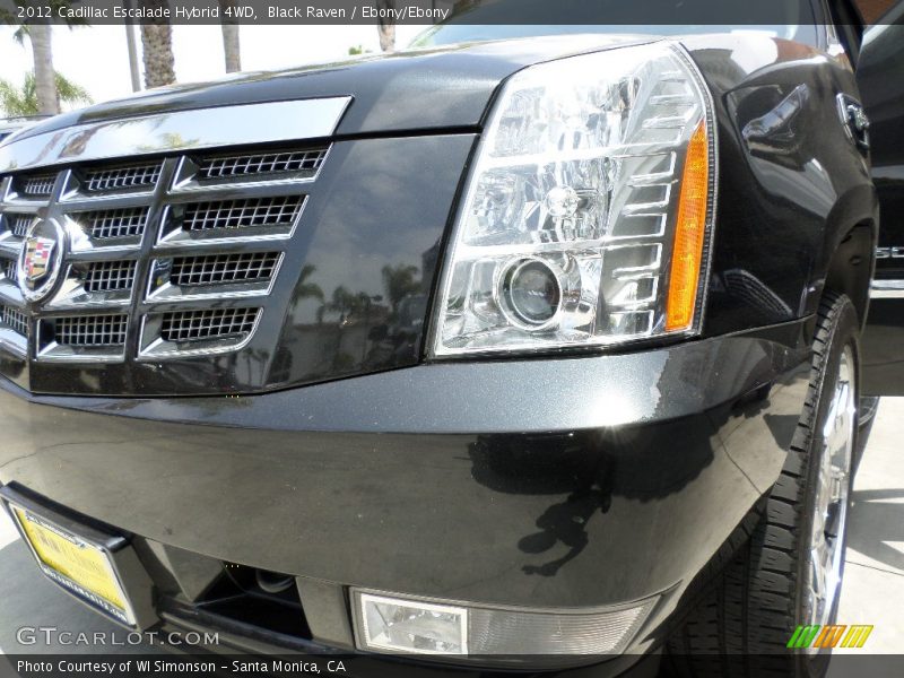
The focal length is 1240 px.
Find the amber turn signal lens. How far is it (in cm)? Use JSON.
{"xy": [688, 233], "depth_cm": 157.4}
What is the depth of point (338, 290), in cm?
161.0
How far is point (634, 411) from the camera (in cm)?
146.7
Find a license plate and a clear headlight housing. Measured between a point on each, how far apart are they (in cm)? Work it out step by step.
License plate: at (75, 564), depth ≈ 197.6 cm
Clear headlight housing: at (585, 207), depth ≈ 156.5 cm
Difference in the image plane ≈ 93.4 cm
Depth difference = 197.6 − 156.5 = 41.1 cm
Total distance = √(difference in the image plane² + depth difference²) = √(93.4² + 41.1²) = 102.0 cm
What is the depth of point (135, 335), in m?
1.737
